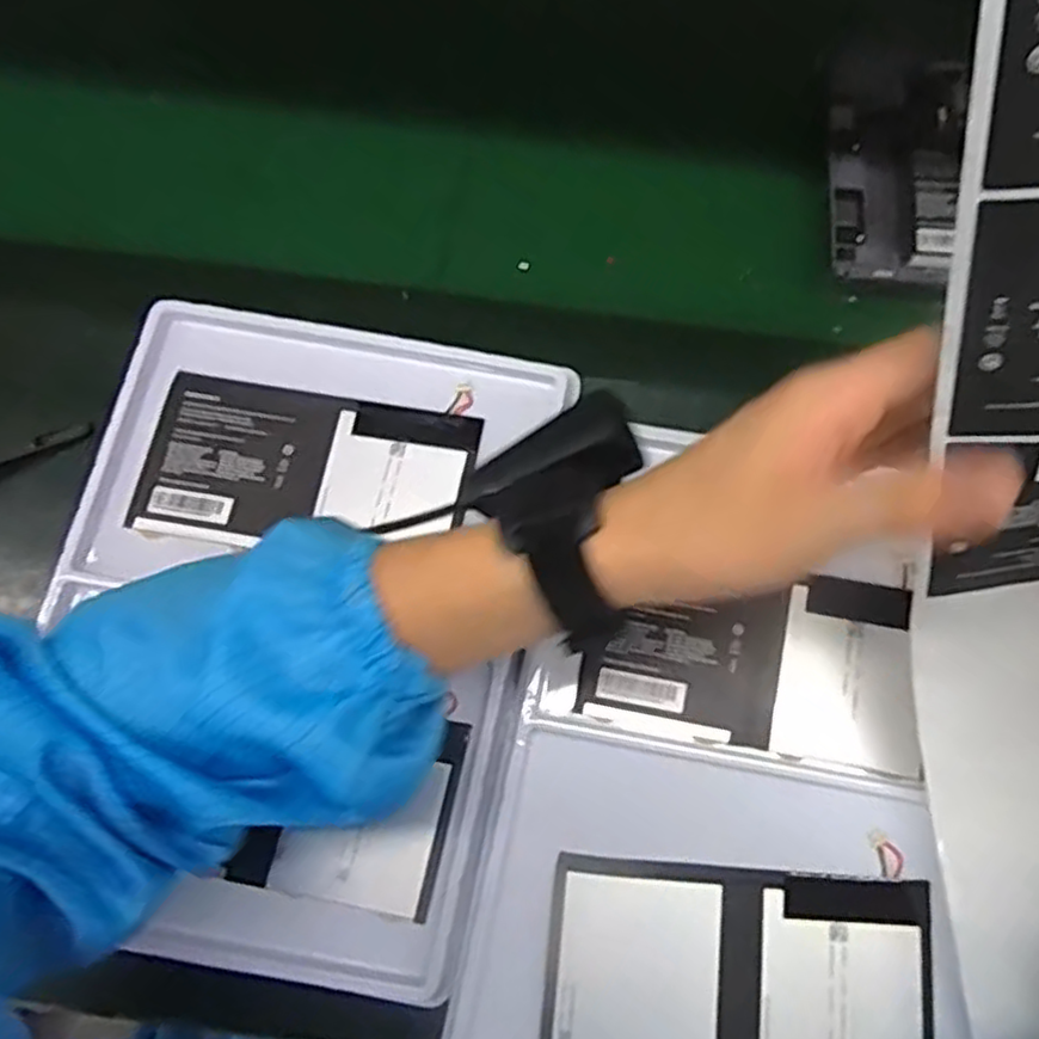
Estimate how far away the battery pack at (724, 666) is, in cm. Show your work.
Edge pixels: (581, 659), (915, 717)
Actual size ≈ 17.0 cm
Size in the image = √((915 − 581)² + (717 − 659)²) = 339 px
Focal length ≈ 800 px
Depth = focal length × actual size / size in the image = 800 × 17.0 / 339 = 40.1 cm
